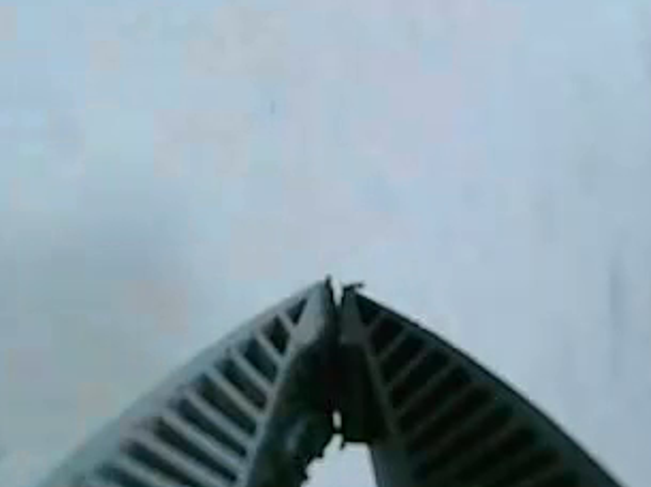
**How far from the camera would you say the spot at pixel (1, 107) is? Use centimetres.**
The depth of the spot at pixel (1, 107) is 17.6 centimetres.

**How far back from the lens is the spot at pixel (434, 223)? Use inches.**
Relative to the camera, the spot at pixel (434, 223) sits at a depth of 6.8 inches.

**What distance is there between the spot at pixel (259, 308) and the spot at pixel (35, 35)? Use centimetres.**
In the real scene, the spot at pixel (259, 308) and the spot at pixel (35, 35) are separated by 6.6 centimetres, point to point.

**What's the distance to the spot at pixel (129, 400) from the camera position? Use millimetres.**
The depth of the spot at pixel (129, 400) is 166 millimetres.

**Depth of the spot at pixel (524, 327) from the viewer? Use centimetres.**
The spot at pixel (524, 327) lies at roughly 16.9 centimetres from the camera.

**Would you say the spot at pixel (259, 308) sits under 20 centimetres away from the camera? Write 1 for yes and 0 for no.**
1

